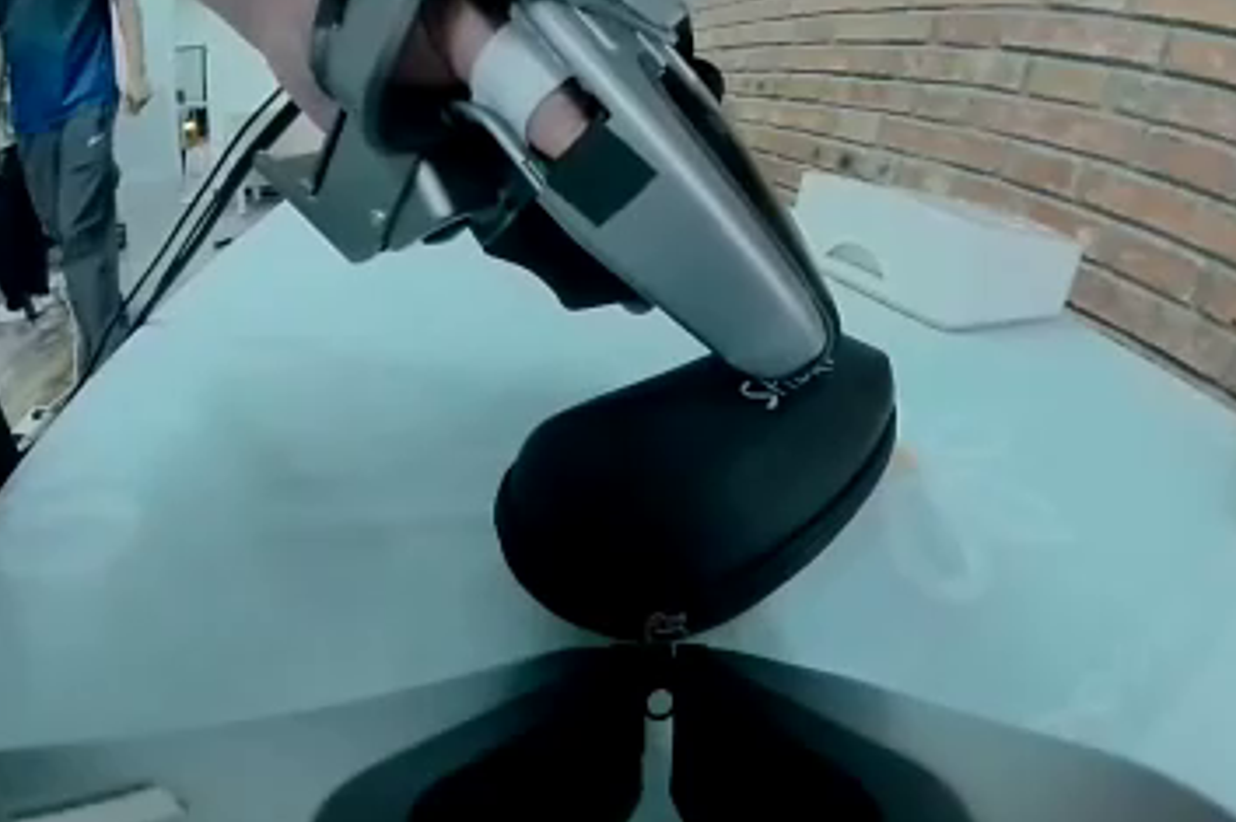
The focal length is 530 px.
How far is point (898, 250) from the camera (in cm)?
40.1
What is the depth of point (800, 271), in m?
0.130
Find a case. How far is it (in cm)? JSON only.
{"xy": [681, 501], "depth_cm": 13.0}
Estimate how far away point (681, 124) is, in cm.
11.6
